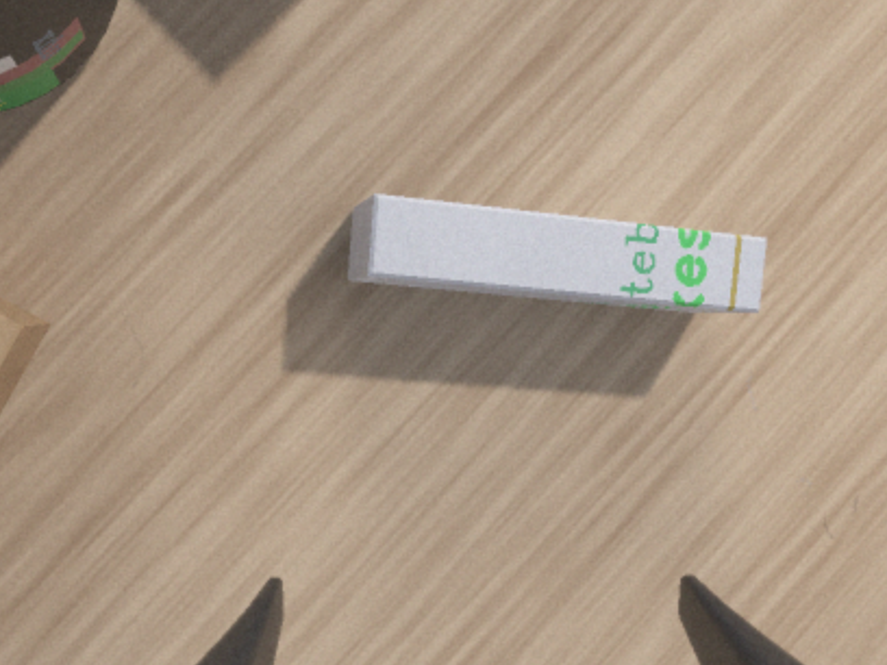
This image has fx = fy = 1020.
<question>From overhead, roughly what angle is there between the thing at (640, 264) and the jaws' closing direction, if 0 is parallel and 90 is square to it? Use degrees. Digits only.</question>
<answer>5</answer>
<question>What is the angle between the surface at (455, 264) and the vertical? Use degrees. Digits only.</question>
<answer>90</answer>
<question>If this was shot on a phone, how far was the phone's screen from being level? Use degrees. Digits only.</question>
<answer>14</answer>
